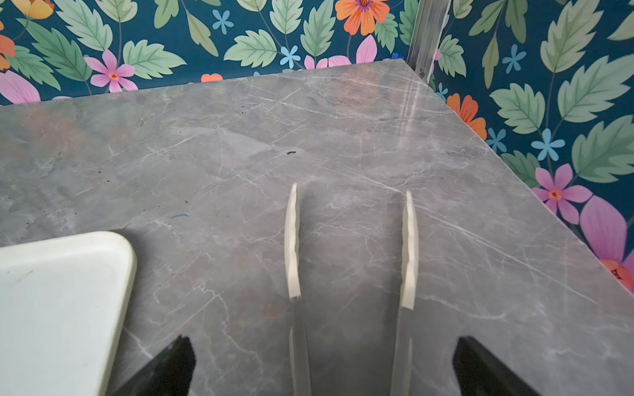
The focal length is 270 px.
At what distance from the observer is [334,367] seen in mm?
158

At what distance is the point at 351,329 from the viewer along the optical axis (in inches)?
6.73

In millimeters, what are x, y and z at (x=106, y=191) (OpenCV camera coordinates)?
(-195, -5, 252)

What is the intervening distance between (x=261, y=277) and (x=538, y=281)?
0.198m

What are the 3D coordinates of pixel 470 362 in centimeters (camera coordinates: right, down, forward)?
(4.4, 4.5, 7.7)

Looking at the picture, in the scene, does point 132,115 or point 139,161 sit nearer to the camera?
point 139,161

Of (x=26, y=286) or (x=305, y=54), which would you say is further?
(x=305, y=54)

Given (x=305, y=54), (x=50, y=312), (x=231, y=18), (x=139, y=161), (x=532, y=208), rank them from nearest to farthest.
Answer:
1. (x=50, y=312)
2. (x=532, y=208)
3. (x=139, y=161)
4. (x=231, y=18)
5. (x=305, y=54)

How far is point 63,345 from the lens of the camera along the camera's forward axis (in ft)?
0.547

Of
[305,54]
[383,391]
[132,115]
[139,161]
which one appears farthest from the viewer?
[305,54]

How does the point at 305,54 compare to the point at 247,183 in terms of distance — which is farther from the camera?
the point at 305,54

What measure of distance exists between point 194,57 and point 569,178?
1.600 ft

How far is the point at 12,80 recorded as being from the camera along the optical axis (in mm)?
369

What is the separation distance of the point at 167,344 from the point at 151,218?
106 millimetres

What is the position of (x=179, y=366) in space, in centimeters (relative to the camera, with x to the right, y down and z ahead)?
(-4.1, 4.8, 8.1)

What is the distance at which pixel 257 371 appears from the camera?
158 mm

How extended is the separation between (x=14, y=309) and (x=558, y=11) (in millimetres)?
500

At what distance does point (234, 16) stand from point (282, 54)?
8.1 centimetres

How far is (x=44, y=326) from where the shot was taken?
174mm

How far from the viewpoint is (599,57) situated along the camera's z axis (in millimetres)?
228

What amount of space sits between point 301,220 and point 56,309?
0.173m

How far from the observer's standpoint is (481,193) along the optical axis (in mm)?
242

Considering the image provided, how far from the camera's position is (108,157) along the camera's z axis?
28.3cm
